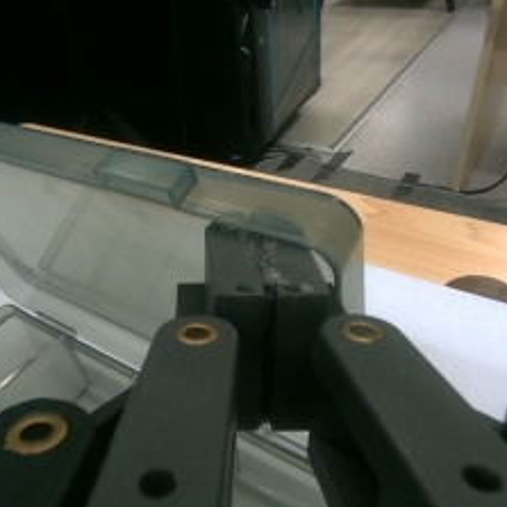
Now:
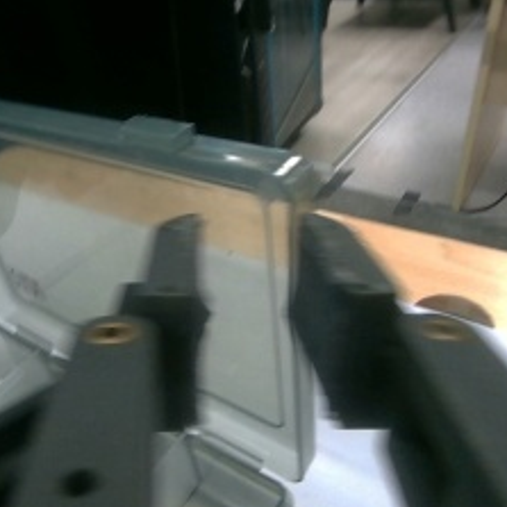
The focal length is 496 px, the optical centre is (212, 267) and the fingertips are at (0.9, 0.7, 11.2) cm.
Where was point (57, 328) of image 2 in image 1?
[80, 314]
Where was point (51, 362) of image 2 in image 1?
[77, 346]
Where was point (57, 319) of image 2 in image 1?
[77, 305]
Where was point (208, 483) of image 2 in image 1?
[245, 472]
